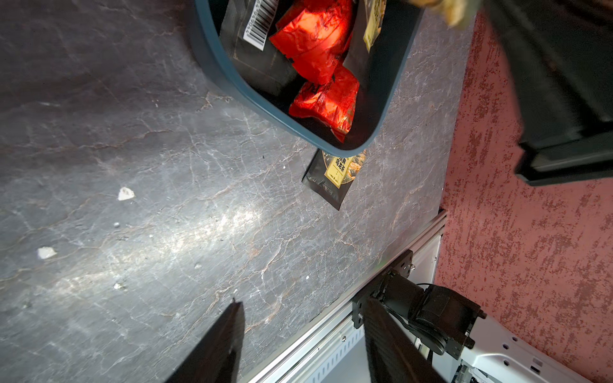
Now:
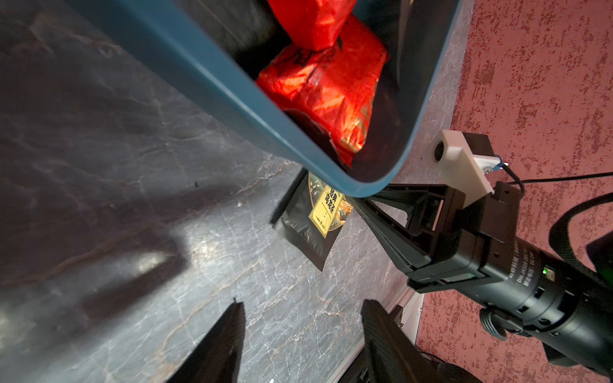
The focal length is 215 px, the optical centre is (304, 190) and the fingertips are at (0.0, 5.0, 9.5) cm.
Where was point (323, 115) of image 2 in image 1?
[327, 116]
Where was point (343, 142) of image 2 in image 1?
[339, 129]
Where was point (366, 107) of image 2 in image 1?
[350, 109]
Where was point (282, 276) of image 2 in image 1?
[310, 211]
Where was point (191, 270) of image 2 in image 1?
[263, 201]
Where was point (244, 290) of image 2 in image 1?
[289, 217]
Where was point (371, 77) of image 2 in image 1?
[352, 92]
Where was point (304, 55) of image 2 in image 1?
[315, 87]
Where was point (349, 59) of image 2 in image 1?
[339, 85]
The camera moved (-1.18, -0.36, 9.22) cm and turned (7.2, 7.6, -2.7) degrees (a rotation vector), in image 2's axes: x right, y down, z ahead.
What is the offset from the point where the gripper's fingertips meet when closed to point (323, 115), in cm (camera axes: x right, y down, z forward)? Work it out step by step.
In image 1: (327, 116)
Lens distortion: small, but non-square pixels can throw off triangulation
Estimated depth ≈ 9.1 cm
Right of the camera ≈ 0.8 cm
Down from the camera ≈ -3.0 cm
From the fingertips = (right, down, depth) - fingertips = (0.8, -3.0, 9.1) - (0.0, 5.0, 9.5) = (0.8, -8.0, -0.4) cm
Between the fingers? no
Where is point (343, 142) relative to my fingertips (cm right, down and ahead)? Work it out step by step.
In image 1: (339, 129)
Lens distortion: small
Without the rotation = (339, 129) rotated by (-7.2, -7.6, 2.7) degrees = (312, 159)
Parallax in x = 312 - 343 = -31 px
Pixels from centre = 312 - 304 = 8 px
Depth = (focal length × move right - pixels from centre × move ahead) / parallax = (215 × (-1.18) - 8 × 9.22) / (-31) = (-253.7 - 73.76) / (-31) = -327.46 / (-31) = 10.6 cm
Right of the camera ≈ 1.9 cm
Down from the camera ≈ -2.2 cm
From the fingertips = (right, down, depth) - fingertips = (1.9, -2.2, 10.6) - (0.0, 5.0, 9.5) = (1.9, -7.2, 1.1) cm
Between the fingers? no
